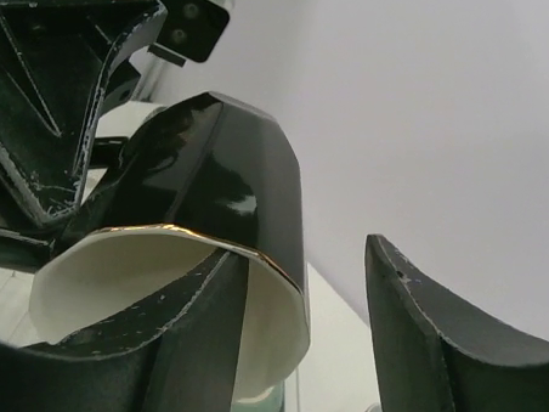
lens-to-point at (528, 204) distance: 0.60 m
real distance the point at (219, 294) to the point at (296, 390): 0.50 m
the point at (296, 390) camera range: 0.57 m
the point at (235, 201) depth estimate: 0.15 m
